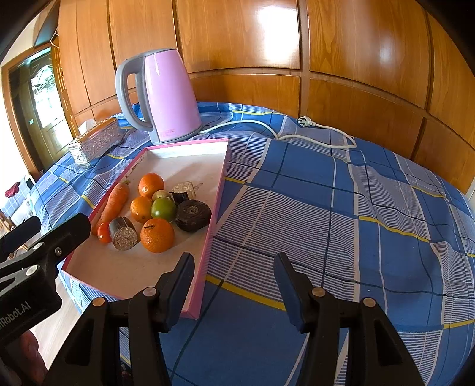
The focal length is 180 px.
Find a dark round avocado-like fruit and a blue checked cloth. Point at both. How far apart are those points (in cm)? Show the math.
Dark round avocado-like fruit: at (193, 213), depth ≈ 20.1 cm
Blue checked cloth: at (363, 220), depth ≈ 21.1 cm
Gap across the image ≈ 22.9 cm
Depth gap = 21.1 - 20.1 = 1.0 cm
Distance = √(gap across the image² + depth gap²) = √(22.9² + 1.0²) = 22.9 cm
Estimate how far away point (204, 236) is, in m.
0.203
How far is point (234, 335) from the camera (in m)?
0.129
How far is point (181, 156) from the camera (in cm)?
34.3
